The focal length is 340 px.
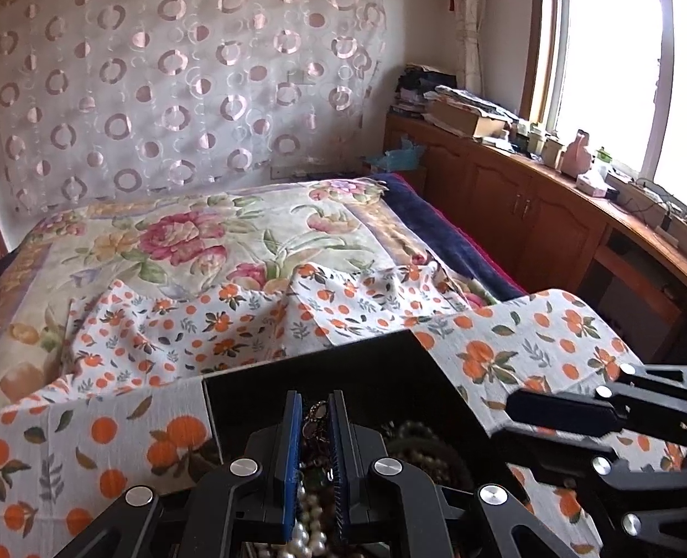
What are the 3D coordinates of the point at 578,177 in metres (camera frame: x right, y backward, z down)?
(0.961, -1.107, -0.438)

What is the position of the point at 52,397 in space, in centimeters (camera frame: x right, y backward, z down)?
(-35.6, -28.5, 13.5)

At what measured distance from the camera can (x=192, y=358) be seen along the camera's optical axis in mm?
559

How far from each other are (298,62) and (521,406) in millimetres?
1986

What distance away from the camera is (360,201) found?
121.8 cm

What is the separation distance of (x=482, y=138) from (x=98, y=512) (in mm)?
1815

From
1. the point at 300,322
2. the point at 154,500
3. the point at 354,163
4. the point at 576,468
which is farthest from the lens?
the point at 354,163

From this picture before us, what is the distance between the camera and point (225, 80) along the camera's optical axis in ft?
5.00

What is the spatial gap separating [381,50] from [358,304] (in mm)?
1868

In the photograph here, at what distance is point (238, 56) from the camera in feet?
4.83

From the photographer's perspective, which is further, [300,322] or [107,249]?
[107,249]

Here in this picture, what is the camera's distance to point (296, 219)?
1.04 meters

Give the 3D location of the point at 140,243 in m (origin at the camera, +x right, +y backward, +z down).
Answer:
(-0.585, -0.864, -0.118)

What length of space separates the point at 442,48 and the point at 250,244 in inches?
77.23

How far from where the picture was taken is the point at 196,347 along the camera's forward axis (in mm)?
581

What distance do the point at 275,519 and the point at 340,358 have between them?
0.424 ft

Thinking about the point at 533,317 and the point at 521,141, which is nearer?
the point at 533,317

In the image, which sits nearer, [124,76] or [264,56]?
[124,76]

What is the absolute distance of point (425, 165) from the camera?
1841 mm

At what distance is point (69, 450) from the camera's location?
152 mm

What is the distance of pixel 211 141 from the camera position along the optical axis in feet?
5.53

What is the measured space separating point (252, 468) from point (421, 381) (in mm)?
141

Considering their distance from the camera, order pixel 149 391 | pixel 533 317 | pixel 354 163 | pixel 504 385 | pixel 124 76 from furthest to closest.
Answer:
pixel 354 163 → pixel 124 76 → pixel 533 317 → pixel 504 385 → pixel 149 391
